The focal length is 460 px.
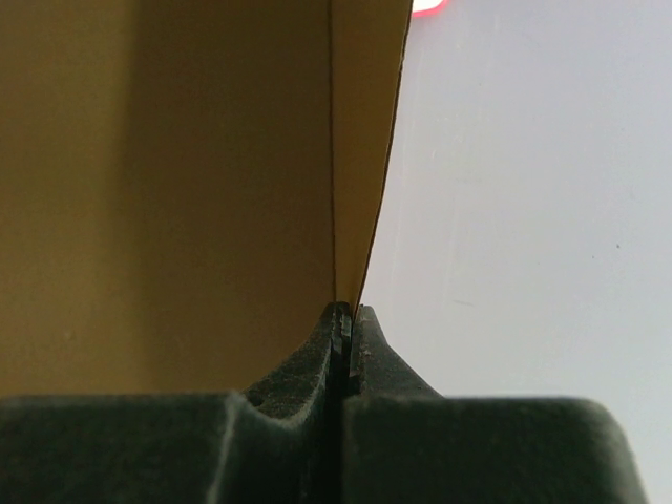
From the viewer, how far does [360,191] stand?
0.568ft

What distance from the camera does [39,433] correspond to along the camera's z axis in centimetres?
3.3

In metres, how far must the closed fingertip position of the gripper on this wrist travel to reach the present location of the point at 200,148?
0.099

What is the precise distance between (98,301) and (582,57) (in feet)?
1.718

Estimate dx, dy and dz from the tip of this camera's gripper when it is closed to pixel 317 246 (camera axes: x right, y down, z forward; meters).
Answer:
(-0.013, -0.022, 0.039)

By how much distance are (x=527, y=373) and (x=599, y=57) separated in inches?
14.50

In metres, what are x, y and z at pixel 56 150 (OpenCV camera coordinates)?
(-0.118, -0.043, 0.200)

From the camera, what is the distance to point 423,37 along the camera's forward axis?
20.34 inches

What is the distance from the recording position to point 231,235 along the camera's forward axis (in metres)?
0.196

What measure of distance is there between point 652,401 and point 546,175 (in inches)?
11.48

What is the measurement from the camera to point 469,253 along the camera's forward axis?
0.533 meters

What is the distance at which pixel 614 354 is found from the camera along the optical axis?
0.502 meters

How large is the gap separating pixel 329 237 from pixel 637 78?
475mm

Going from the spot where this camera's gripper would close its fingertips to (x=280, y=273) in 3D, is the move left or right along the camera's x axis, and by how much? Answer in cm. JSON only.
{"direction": "left", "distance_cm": 2.9}

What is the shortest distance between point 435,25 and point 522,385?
17.11 inches

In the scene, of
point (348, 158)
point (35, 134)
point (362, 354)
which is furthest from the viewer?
point (35, 134)

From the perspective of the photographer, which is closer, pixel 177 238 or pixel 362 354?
pixel 362 354

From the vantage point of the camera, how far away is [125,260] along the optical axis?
20.5cm

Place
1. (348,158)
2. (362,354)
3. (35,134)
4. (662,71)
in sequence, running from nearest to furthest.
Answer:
(362,354) → (348,158) → (35,134) → (662,71)

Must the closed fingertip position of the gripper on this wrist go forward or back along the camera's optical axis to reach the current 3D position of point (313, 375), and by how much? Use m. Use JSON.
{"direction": "back", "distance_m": 0.064}

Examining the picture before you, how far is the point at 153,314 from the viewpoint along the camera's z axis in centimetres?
20.6

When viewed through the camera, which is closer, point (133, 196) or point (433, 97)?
point (133, 196)

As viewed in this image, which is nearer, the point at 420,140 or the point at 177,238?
the point at 177,238

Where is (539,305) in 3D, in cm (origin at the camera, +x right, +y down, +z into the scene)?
(23.9, 6.2, 51.7)

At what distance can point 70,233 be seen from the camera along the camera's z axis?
206mm

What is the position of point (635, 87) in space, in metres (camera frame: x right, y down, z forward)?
(0.329, -0.181, 0.472)

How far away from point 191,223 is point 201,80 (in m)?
0.058
